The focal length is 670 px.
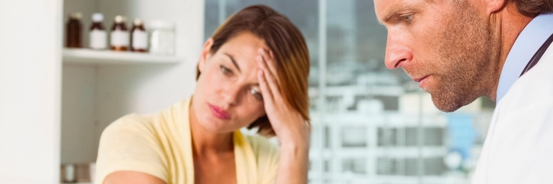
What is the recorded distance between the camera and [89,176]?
1.93m

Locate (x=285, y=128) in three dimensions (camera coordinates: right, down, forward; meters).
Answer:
(0.02, 0.08, 1.57)

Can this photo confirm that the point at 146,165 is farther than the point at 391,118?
No

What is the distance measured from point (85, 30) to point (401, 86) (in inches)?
71.5

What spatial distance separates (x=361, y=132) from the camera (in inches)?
136

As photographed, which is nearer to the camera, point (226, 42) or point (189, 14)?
point (226, 42)

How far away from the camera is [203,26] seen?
79.5 inches

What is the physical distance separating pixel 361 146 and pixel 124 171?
2.19 meters

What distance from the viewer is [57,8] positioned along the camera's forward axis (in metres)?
1.75

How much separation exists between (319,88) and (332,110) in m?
0.16

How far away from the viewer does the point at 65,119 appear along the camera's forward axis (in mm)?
2203

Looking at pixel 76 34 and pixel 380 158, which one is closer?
pixel 76 34

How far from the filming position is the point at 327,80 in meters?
3.43

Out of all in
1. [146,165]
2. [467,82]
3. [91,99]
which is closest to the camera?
[467,82]

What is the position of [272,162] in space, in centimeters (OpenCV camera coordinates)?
(-1, 18, 167)

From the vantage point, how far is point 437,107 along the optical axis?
3.19 feet

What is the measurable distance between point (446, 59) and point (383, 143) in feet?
8.70

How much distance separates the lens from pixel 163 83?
211 centimetres

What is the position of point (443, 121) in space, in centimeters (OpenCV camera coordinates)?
(89, 16, 358)

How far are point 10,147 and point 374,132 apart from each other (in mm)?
1997

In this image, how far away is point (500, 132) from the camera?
646 millimetres

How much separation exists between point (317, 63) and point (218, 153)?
1724mm

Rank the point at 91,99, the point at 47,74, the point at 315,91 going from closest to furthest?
the point at 47,74
the point at 91,99
the point at 315,91
